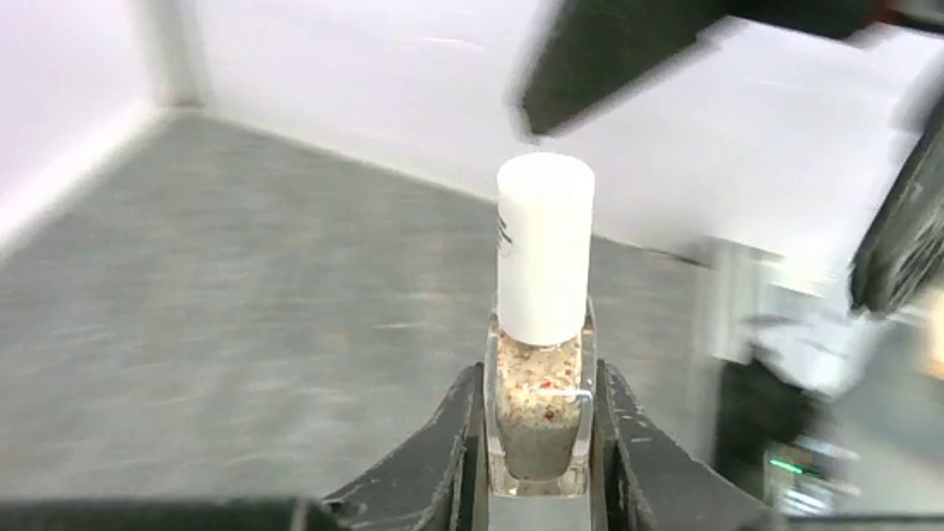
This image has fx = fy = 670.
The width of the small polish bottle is 19 mm.
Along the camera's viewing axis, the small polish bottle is 118 mm out.
